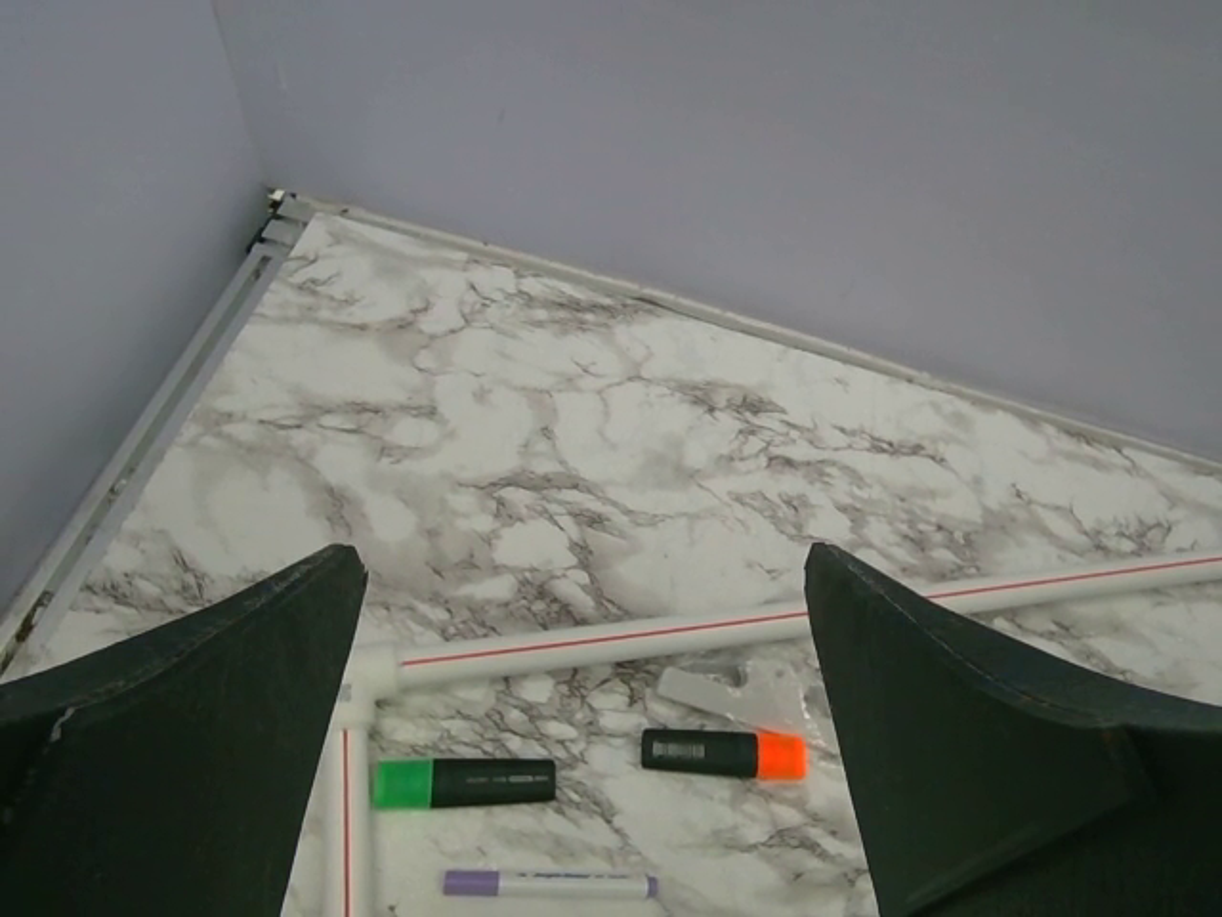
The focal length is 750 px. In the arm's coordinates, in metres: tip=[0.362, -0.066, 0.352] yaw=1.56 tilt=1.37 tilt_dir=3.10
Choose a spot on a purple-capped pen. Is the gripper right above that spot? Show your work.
Purple-capped pen: at (485, 883)
Spot straight below the gripper: (513, 767)
Error right in the image ≈ -0.011 m
Error up in the image ≈ -0.061 m
Image right, in the arm's axes = (cos(yaw), sin(yaw)) = (cos(1.56), sin(1.56)) = (0.011, 1.000)
Image up, in the arm's axes = (-sin(yaw), cos(yaw)) = (-1.000, 0.011)
Move = error right × image right + error up × image up = -0.011 × (0.011, 1.000) + (-0.061) × (-1.000, 0.011) = (0.061, -0.012) m
Target = tip + move = (0.362, -0.066) + (0.061, -0.012) = (0.423, -0.078) m
Length of the move = √(0.061² + (-0.012)²) = 0.062 m
Lined up (within 0.02 m)? 0.062 ≥ 0.02, so no
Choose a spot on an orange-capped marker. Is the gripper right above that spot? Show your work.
Orange-capped marker: at (766, 755)
Spot straight below the gripper: (513, 767)
Error right in the image ≈ 0.158 m
Error up in the image ≈ 0.011 m
Image right, in the arm's axes = (cos(yaw), sin(yaw)) = (cos(1.56), sin(1.56)) = (0.011, 1.000)
Image up, in the arm's axes = (-sin(yaw), cos(yaw)) = (-1.000, 0.011)
Move = error right × image right + error up × image up = 0.158 × (0.011, 1.000) + 0.011 × (-1.000, 0.011) = (-0.009, 0.158) m
Target = tip + move = (0.362, -0.066) + (-0.009, 0.158) = (0.353, 0.092) m
Length of the move = √((-0.009)² + 0.158²) = 0.158 m
Lined up (within 0.02 m)? 0.158 ≥ 0.02, so no
